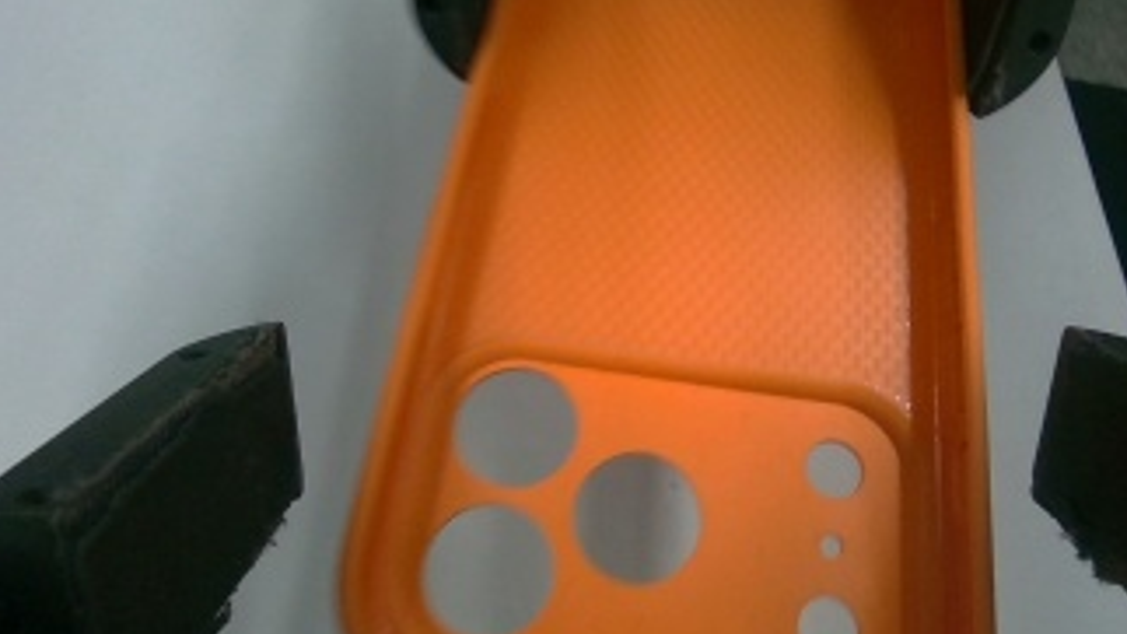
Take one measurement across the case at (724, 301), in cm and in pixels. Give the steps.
Real size: about 7.8 cm
Opposite edges: (407, 301), (978, 301)
Size in the image = 978 - 407 = 571 px
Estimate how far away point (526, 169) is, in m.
0.12
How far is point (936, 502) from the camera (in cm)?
9.8
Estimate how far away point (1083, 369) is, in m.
0.08
